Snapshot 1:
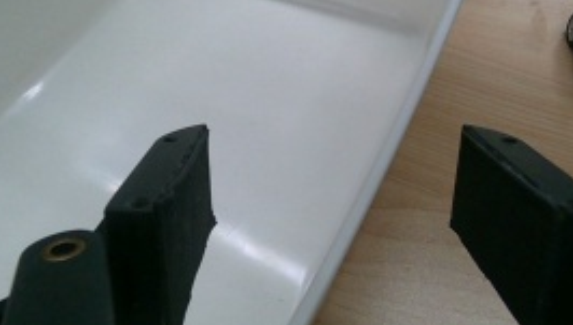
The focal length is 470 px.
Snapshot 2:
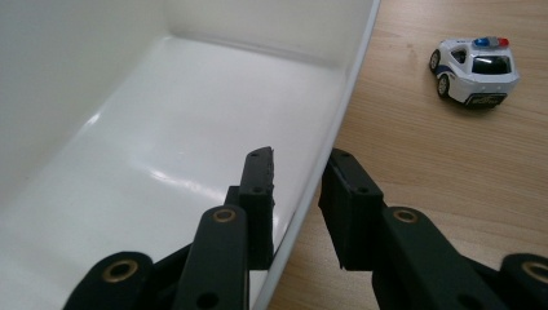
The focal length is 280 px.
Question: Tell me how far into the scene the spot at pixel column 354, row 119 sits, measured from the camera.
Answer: About 0.206 metres.

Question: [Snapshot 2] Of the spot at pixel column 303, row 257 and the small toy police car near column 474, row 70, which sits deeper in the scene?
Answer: The small toy police car near column 474, row 70.

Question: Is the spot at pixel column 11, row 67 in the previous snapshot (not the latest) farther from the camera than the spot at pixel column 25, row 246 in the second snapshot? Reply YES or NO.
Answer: YES.

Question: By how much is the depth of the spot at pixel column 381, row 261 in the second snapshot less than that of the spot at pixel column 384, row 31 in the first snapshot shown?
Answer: 0.172 metres.

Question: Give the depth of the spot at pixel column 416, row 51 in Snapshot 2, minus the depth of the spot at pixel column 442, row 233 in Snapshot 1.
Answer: 0.053 metres.

